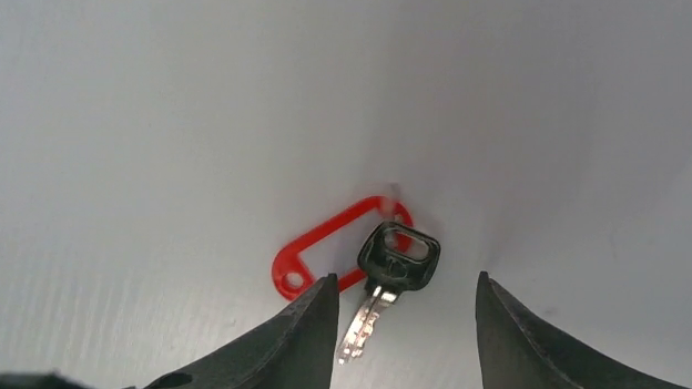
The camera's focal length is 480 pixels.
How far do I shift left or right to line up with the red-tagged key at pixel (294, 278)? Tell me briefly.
Something like 0.037 metres left.
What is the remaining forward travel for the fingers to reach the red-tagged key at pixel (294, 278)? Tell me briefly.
Close to 0.006 metres.
